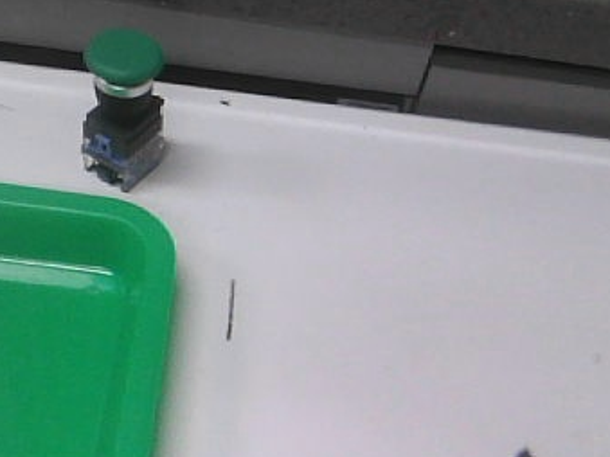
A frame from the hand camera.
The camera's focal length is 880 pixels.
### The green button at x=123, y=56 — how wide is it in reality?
3.7 cm.

